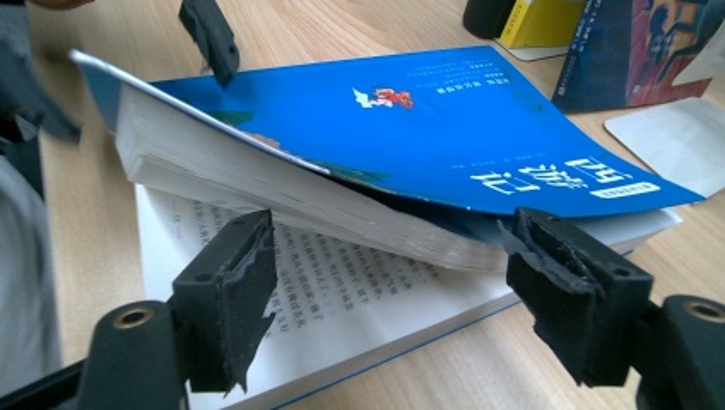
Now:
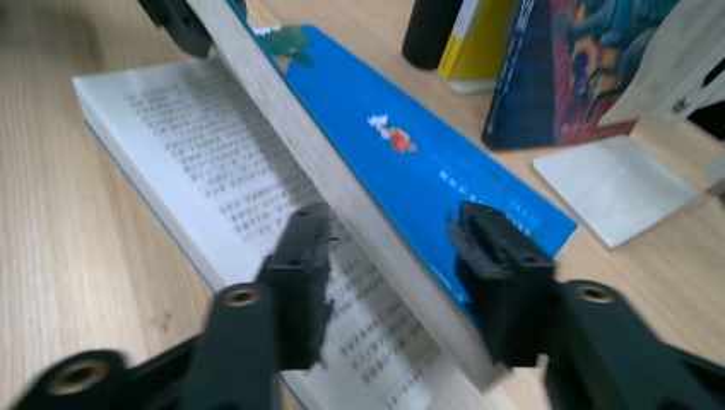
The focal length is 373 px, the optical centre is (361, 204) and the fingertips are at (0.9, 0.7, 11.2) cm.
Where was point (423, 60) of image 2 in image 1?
[485, 31]
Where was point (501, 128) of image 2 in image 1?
[574, 91]
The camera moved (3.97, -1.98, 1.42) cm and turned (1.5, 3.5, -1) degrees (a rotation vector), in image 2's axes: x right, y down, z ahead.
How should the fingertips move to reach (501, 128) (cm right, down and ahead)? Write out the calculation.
Match in image 1: (574, 91)
Lens distortion: small
Corrected for the turn = (574, 91) rotated by (-1.5, -3.5, 1) degrees = (545, 108)
Parallax in x = 545 − 501 = 44 px
Pixels from centre = 545 − 361 = 184 px
Depth = (focal length × move right − pixels from centre × move ahead) / parallax = (373 × 3.97 − 184 × 1.42) / 44 = (1480.81 − 261.28) / 44 = 1219.53 / 44 = 27.7 cm
Right of the camera = (x − centre x) × depth / focal length = (501 − 361) × 27.7 / 373 = 10.4 cm
Down from the camera = (y − centre y) × depth / focal length = (128 − 204) × 27.7 / 373 = -5.6 cm
Offset = (right, down, depth) − fingertips = (10.4, -5.6, 27.7) − (0.9, 0.7, 11.2) = (9.5, -6.3, 16.5) cm
Between the fingers? no
